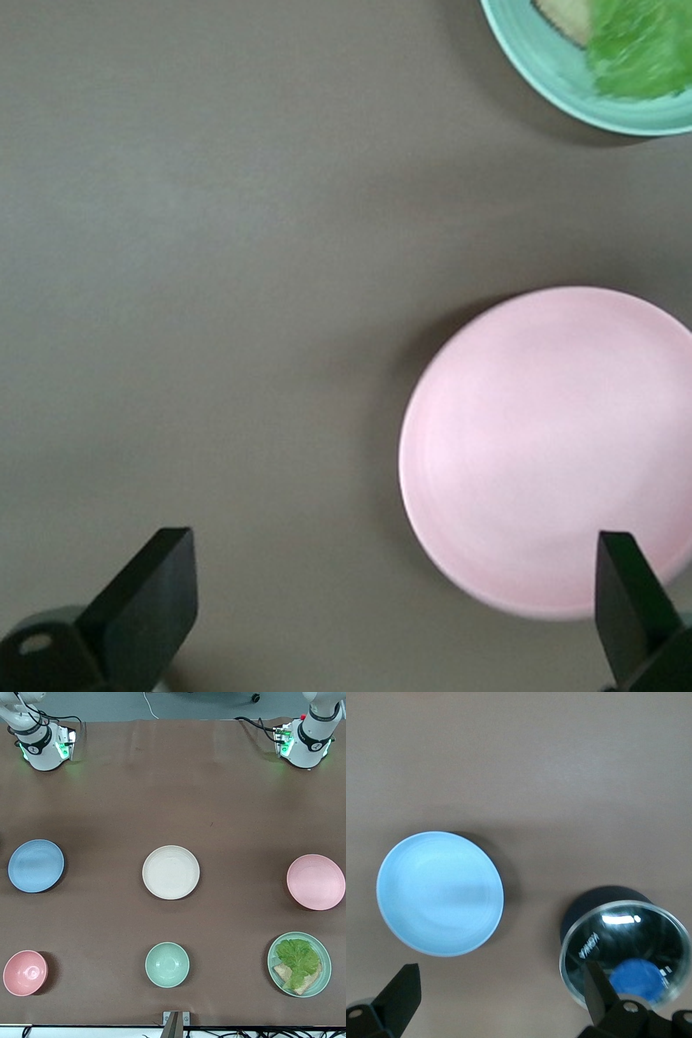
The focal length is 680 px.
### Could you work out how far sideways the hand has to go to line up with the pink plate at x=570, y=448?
right 92 mm

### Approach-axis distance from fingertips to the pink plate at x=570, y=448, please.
approx. 254 mm

